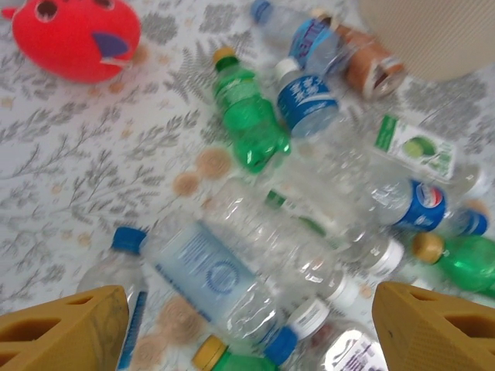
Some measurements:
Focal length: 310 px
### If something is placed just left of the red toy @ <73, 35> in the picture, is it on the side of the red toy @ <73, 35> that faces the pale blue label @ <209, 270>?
no

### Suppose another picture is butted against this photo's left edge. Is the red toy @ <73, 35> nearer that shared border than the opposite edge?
yes

